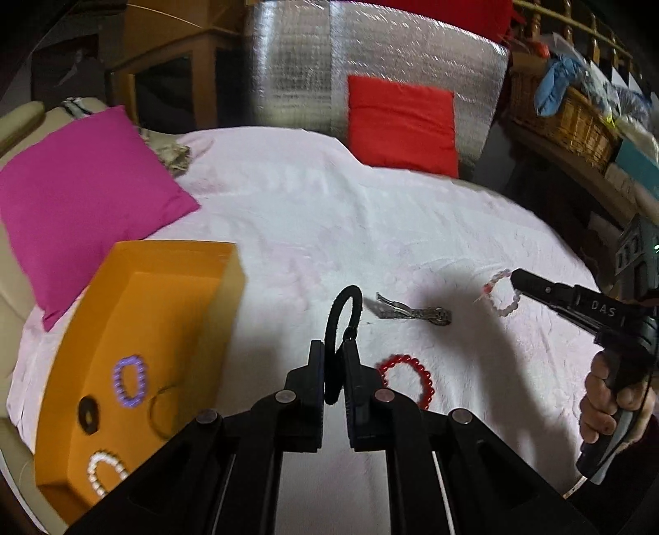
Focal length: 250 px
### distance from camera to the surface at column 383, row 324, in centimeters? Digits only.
27.8

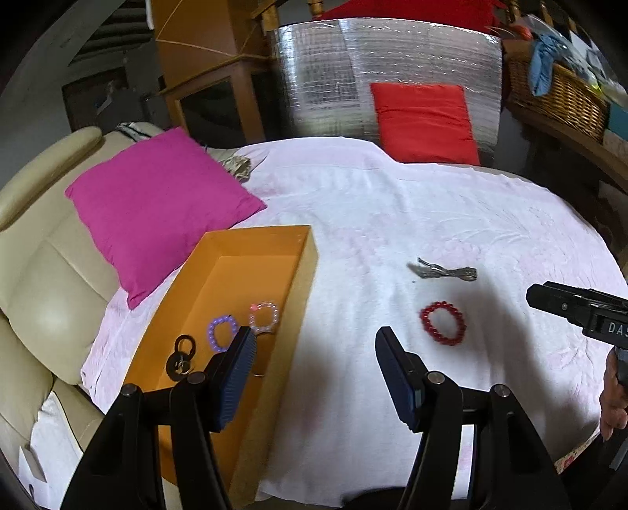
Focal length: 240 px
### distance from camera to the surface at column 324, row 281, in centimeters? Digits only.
34.9

